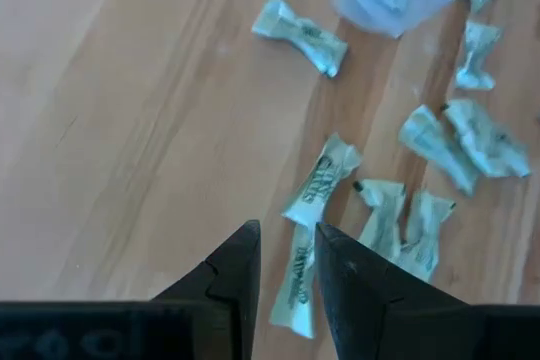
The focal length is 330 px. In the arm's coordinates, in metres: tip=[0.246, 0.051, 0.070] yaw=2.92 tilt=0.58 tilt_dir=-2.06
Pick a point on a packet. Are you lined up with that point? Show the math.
Packet: at (423, 136)
Going straight down, the gripper lands at: (258, 245)
Offset right in the image ~ 0.106 m
Offset up in the image ~ 0.069 m
Image right, in the arm's axes = (cos(yaw), sin(yaw)) = (cos(2.92), sin(2.92)) = (-0.976, 0.220)
Image up, in the arm's axes = (-sin(yaw), cos(yaw)) = (-0.220, -0.976)
Move = offset right * image right + offset up * image up = 0.106 * (-0.976, 0.220) + 0.069 * (-0.220, -0.976) = (-0.119, -0.044) m
Goal = tip + move = (0.246, 0.051) + (-0.119, -0.044) = (0.127, 0.007) m
Distance to move = sqrt((-0.119)**2 + (-0.044)**2) = 0.127 m
Lined up (within 0.02 m)? 0.127 >= 0.02, so no
